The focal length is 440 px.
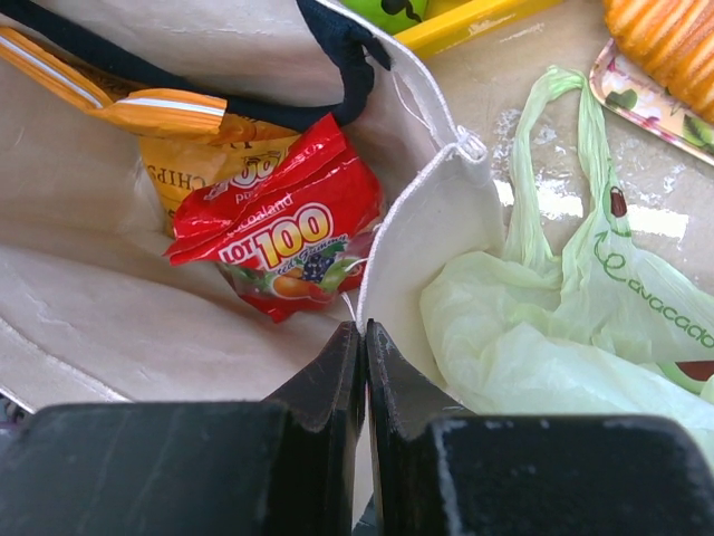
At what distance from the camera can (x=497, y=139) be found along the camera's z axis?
1.176 feet

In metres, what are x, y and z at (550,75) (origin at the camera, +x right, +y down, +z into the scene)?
(0.146, -0.157, 0.343)

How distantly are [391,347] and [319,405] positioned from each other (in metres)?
0.041

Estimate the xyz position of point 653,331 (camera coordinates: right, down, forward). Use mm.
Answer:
(216, 42, 326)

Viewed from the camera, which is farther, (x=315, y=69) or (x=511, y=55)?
(x=511, y=55)

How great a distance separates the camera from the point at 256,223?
0.838 ft

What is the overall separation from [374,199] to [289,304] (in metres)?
0.110

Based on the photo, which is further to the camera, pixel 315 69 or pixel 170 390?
pixel 315 69

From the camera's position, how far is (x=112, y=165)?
38.2 cm

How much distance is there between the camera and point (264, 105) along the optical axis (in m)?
0.292

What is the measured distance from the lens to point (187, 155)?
341 mm

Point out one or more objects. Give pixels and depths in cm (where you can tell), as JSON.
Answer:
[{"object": "pale-green plastic bag", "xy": [558, 335]}, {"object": "red packet", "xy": [278, 240], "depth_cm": 26.4}, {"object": "orange chip bag", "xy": [212, 145]}]

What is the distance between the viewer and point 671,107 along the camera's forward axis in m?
0.316

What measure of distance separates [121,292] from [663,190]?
0.386 m

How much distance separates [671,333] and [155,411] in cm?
37.8

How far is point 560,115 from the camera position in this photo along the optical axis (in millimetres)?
343

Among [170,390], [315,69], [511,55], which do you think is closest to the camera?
[170,390]

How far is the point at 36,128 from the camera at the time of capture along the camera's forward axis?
31.5 centimetres
